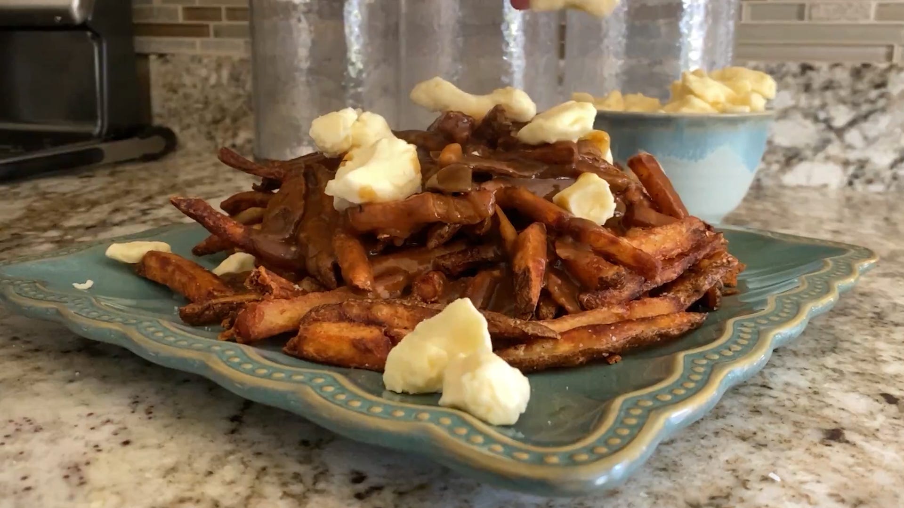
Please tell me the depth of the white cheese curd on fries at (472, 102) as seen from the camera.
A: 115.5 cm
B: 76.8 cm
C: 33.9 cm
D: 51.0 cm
D: 51.0 cm
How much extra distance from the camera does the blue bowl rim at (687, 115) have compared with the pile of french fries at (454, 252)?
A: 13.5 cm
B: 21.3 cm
A: 13.5 cm
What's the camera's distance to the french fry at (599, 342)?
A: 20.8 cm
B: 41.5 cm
B: 41.5 cm
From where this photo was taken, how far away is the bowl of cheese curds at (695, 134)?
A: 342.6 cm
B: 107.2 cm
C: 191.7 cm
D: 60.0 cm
D: 60.0 cm
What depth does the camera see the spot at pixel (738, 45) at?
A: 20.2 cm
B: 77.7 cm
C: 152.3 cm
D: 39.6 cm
B: 77.7 cm
